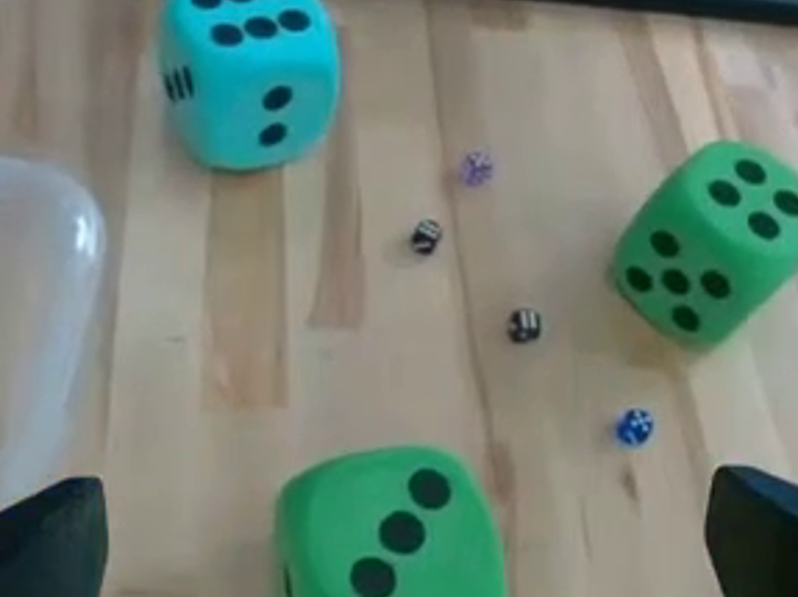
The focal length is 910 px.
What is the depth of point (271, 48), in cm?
46.2
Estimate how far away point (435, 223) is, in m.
0.51
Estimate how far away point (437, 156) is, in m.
0.55
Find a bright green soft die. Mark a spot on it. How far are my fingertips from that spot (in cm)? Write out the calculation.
Where the fingertips would meet: at (431, 523), depth ≈ 10.9 cm
Bright green soft die: at (393, 581), depth ≈ 33.4 cm
Forward = object depth − fingertip depth = 33.4 − 10.9 = 22.5 cm
Right of the fingertips ≈ 0.8 cm
Down from the fingertips ≈ 6.0 cm
Distance = √(forward² + right² + down²) = √(22.5² + 0.8² + 6.0²) = 23.3 cm
